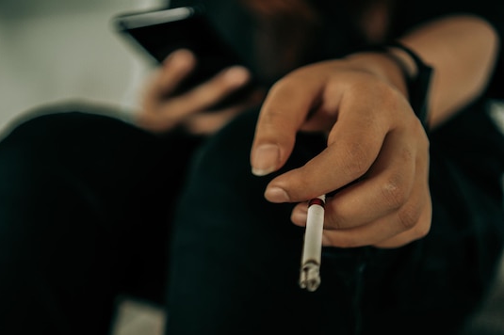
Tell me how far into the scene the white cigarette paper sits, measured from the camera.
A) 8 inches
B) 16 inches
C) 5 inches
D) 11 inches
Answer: D)
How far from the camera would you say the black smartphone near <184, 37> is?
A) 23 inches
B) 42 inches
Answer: A)
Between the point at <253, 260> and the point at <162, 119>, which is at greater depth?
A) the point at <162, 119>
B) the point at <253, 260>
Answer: A)
